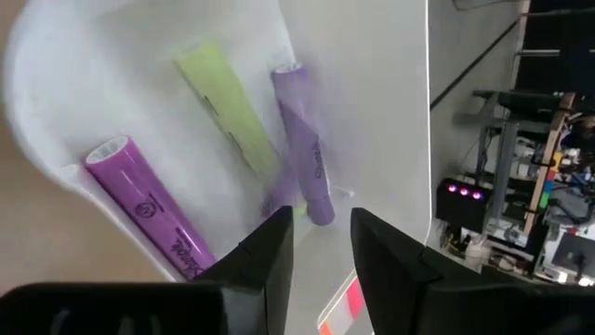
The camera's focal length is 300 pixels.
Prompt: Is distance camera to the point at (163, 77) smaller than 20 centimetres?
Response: yes

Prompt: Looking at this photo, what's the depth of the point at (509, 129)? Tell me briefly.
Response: Around 252.9 centimetres.

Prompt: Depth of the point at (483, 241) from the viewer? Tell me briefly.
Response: Roughly 340.8 centimetres.

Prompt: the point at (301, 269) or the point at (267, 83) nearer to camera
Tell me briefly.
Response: the point at (267, 83)

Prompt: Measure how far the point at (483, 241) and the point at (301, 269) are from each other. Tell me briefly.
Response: Approximately 389.8 centimetres.

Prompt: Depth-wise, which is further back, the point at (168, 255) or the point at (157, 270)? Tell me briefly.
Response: The point at (157, 270), by depth.

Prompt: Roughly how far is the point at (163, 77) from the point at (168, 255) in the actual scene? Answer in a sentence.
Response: That's roughly 7.7 centimetres.

